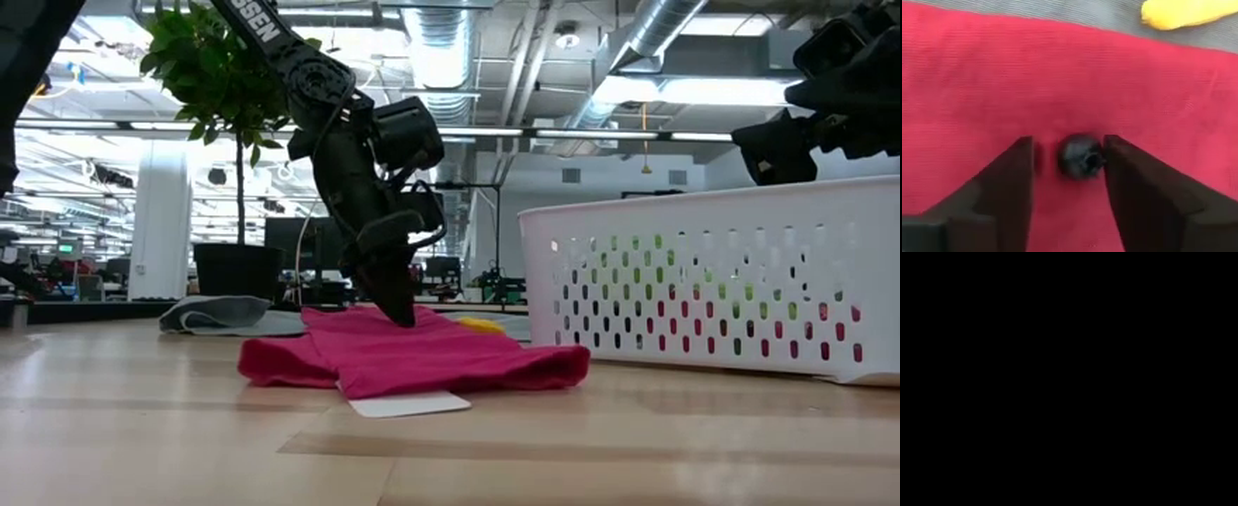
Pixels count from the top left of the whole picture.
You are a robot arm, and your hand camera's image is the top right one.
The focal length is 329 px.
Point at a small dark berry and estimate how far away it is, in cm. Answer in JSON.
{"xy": [1081, 157], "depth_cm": 10.1}
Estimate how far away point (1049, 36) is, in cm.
10.6
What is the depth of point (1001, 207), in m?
0.06
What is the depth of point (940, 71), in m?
0.10
